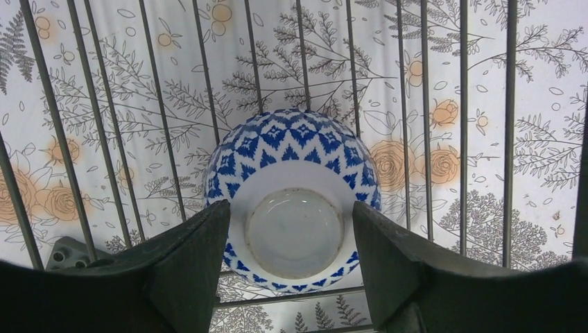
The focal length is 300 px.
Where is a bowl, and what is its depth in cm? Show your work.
Location: (291, 162)
Edges: (281, 109), (305, 292)
Span in the image = √((305 − 281)² + (292 − 109)²) = 185 px
Physical span ≈ 10.1 cm
Distance from the camera = focal length × physical span / span in the image = 300 × 10.1 / 185 = 16.4 cm
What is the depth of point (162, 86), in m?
0.204
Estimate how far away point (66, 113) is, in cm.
20.5
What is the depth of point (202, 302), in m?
0.103
